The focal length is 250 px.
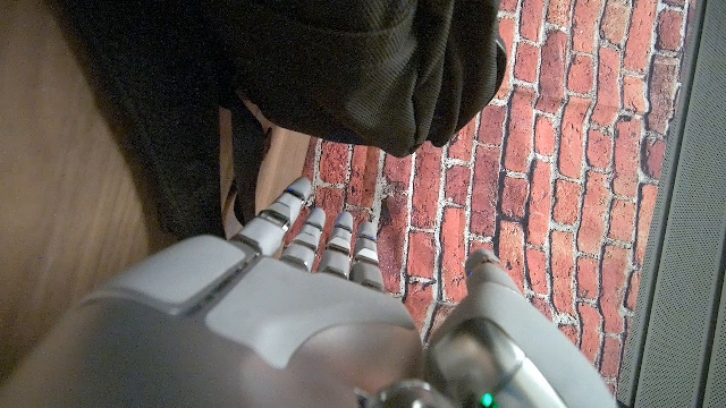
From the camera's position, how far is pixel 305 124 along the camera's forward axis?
16.8 centimetres

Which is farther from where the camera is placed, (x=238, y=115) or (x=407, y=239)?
(x=407, y=239)

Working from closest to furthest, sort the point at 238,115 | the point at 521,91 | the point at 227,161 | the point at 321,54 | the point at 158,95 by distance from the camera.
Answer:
the point at 321,54, the point at 158,95, the point at 238,115, the point at 227,161, the point at 521,91

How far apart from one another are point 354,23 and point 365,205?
0.441 m

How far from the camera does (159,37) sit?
10.9cm

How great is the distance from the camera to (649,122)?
0.601 m

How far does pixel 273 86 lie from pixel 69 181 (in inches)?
3.61

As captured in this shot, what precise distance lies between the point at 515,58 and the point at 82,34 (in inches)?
28.24

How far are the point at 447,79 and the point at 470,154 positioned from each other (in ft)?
1.457

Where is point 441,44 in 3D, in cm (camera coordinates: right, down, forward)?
(3.7, -7.7, 12.5)

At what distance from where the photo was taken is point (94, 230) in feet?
0.383

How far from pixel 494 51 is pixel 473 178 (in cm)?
44.7

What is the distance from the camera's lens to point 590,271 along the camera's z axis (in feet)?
1.915

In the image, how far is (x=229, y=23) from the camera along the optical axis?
96 mm

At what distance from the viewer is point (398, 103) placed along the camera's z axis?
0.449 ft

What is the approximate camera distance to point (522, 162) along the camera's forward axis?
576 millimetres

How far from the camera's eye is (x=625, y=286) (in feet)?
1.941

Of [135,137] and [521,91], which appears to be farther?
[521,91]

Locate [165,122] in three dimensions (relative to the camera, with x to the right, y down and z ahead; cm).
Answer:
(-9.9, -4.1, 12.4)

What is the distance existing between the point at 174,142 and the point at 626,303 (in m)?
0.878

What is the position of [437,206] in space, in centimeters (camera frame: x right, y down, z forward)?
(15.0, -1.2, 54.0)

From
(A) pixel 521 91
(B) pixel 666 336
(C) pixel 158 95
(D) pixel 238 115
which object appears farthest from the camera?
(B) pixel 666 336

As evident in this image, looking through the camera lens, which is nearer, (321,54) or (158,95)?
(321,54)
